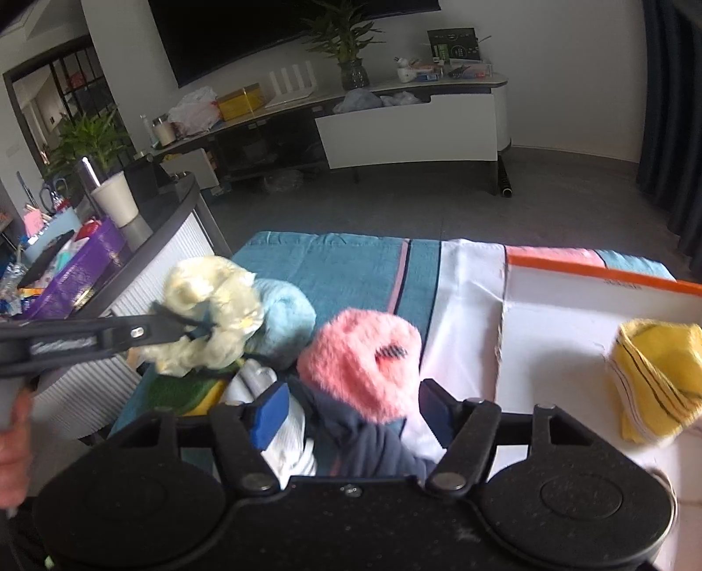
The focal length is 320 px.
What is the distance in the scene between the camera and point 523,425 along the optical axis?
0.251 feet

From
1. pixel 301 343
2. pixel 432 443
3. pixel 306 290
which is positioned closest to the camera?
pixel 432 443

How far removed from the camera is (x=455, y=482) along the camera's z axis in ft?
0.179

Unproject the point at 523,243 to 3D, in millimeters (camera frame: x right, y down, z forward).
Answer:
(532, -201, 908)

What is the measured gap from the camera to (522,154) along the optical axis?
49.77 inches

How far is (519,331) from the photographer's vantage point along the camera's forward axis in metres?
0.242

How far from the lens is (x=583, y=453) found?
55 millimetres

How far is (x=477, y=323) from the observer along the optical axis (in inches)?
10.42

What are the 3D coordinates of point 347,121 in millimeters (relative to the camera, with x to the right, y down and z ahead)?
(-16, -618, 968)

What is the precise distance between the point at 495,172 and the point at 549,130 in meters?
0.470

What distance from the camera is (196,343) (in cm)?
19.1

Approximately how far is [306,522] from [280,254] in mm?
387

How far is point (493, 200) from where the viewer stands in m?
1.096

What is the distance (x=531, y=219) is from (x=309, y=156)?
0.927 metres

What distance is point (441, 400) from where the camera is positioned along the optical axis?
4.01 inches

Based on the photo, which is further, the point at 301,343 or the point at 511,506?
the point at 301,343

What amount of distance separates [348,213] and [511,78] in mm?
946

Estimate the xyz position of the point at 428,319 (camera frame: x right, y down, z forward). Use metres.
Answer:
(0.067, 0.010, 0.283)

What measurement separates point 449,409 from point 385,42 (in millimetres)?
1460

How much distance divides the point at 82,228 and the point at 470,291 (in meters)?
0.651

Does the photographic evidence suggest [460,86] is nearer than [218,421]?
No

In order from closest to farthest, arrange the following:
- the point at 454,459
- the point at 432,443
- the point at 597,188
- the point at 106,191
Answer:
1. the point at 454,459
2. the point at 432,443
3. the point at 106,191
4. the point at 597,188

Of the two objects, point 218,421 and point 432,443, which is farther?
point 432,443
